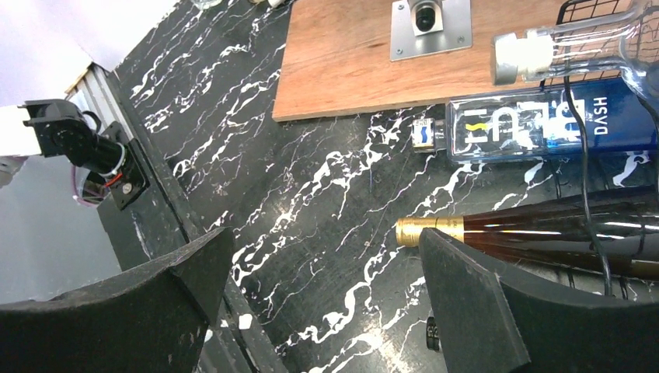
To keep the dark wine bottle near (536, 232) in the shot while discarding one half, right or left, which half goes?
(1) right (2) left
(2)

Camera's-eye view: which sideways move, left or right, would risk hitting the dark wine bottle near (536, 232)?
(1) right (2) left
(1)

